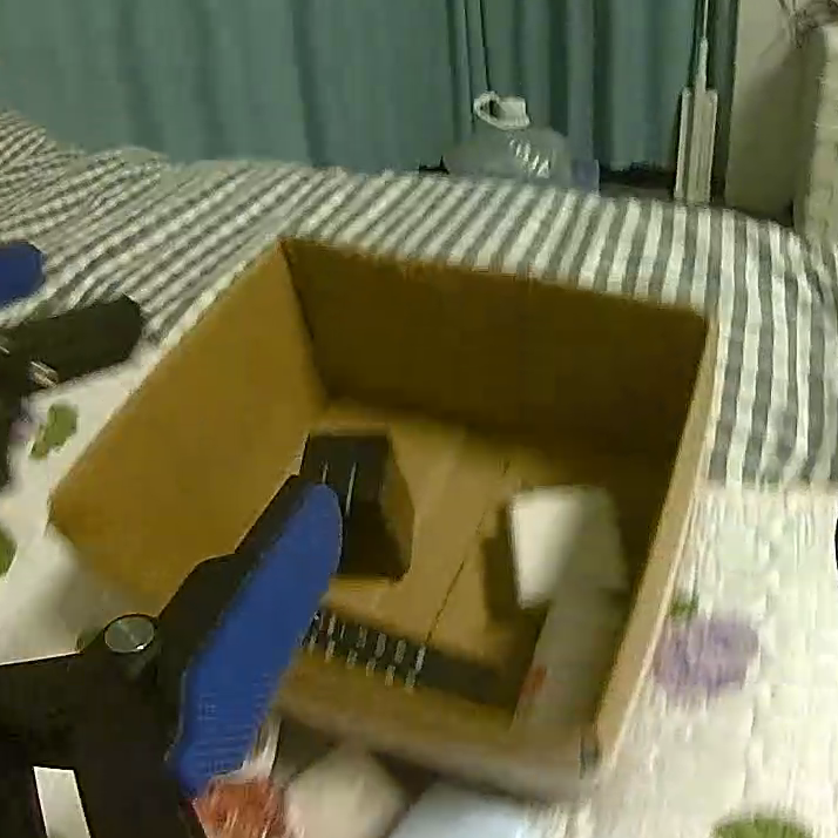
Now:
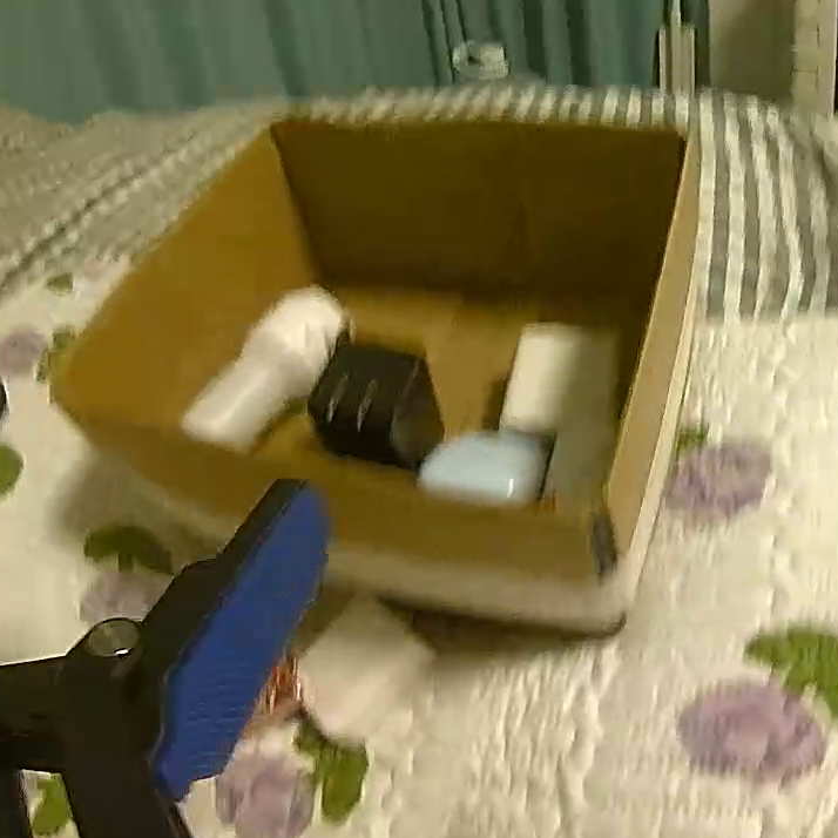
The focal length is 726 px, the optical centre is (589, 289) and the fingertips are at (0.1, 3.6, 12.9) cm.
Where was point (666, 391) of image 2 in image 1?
[663, 586]
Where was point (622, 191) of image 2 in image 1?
[639, 357]
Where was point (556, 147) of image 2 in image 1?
[576, 308]
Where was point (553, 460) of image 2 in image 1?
[543, 633]
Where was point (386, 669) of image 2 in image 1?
[370, 811]
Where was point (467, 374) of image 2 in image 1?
[464, 518]
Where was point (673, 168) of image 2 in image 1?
[693, 348]
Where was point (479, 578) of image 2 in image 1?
[464, 749]
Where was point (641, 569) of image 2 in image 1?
[621, 746]
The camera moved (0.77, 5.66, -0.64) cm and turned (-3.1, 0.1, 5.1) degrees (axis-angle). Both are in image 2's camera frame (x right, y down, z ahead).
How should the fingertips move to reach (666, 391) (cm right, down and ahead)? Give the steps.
In image 1: (663, 586)
Lens distortion: too large to triangulate
Depth by eye ≈ 25.7 cm
Right of the camera = (x - centre x) * depth / focal length = (666 - 589) * 25.7 / 726 = 2.7 cm
Down from the camera = (y - centre y) * depth / focal length = (391 - 289) * 25.7 / 726 = 3.6 cm
Offset = (right, down, depth) - fingertips = (2.7, 3.6, 25.7) - (0.1, 3.6, 12.9) = (2.6, 0.0, 12.8) cm
Is that point where the fingertips would close? no
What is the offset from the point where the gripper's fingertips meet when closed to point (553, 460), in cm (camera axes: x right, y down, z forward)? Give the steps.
In image 1: (543, 633)
Lens distortion: too large to triangulate
Depth by eye ≈ 27.3 cm
Right of the camera = (x - centre x) * depth / focal length = (553 - 589) * 27.3 / 726 = -1.4 cm
Down from the camera = (y - centre y) * depth / focal length = (460 - 289) * 27.3 / 726 = 6.4 cm
Offset = (right, down, depth) - fingertips = (-1.4, 6.4, 27.3) - (0.1, 3.6, 12.9) = (-1.5, 2.8, 14.4) cm
Is that point where the fingertips would close? no
